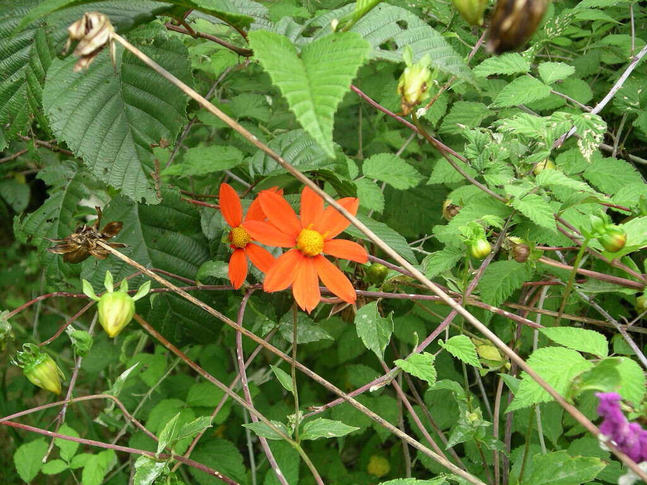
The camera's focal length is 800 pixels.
Operator: To grasp the dried brown pod located at [87, 241], what opening width is needed, in centimetres?
Robot: around 2.1 cm
Operator: how far the unopened bud located at [414, 81] from the dried brown pod located at [87, 241]
Measure in centimetres.
Robot: around 19.1 cm
Operator: Looking at this photo, is the green leaflet located at [119, 112] or the unopened bud located at [414, 81] farther from where the picture was taken?
Robot: the green leaflet
Operator: For a two-finger grasp, how wide is the green leaflet located at [119, 112], in centimetres?
Robot: around 7.9 cm
